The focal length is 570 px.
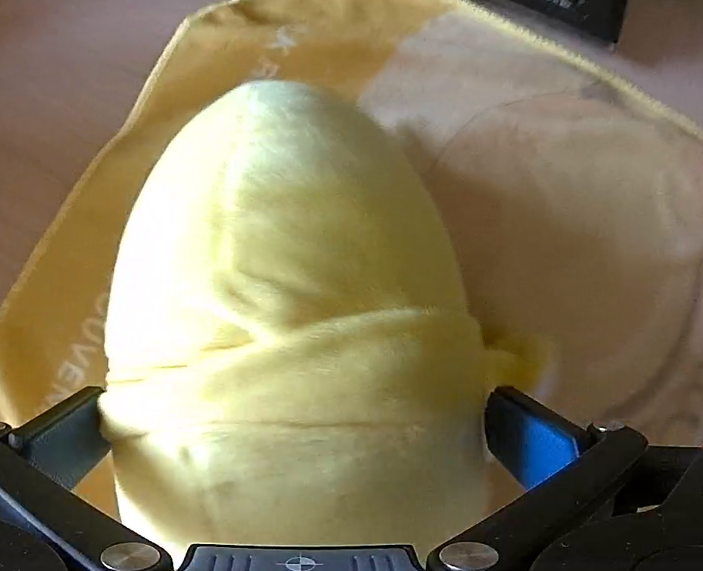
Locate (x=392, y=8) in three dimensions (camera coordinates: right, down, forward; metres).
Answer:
(0.021, -0.128, 0.245)

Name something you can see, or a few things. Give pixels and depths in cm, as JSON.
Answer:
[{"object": "yellow plush toy", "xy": [283, 235], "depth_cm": 11.5}, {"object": "yellow towel", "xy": [591, 174], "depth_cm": 23.2}]

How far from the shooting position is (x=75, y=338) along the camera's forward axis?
0.193 meters

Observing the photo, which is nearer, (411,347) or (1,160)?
(411,347)

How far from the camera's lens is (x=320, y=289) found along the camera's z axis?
0.111 m

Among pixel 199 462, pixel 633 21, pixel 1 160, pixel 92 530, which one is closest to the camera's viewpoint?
pixel 92 530

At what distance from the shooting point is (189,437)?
10.9 cm

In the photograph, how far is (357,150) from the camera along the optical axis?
0.131m

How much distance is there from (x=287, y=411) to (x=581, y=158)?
0.188 metres

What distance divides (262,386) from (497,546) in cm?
5.5

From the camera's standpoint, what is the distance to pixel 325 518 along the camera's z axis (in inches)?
4.11

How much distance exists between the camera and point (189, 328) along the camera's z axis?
112 millimetres

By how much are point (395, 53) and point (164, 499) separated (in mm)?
203

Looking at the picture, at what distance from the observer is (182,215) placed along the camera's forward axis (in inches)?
4.69

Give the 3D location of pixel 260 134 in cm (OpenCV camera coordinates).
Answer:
(-2.1, -3.5, 12.8)

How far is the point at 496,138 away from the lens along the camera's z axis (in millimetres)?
231

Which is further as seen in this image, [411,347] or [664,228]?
[664,228]

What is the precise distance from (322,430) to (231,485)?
2.1cm
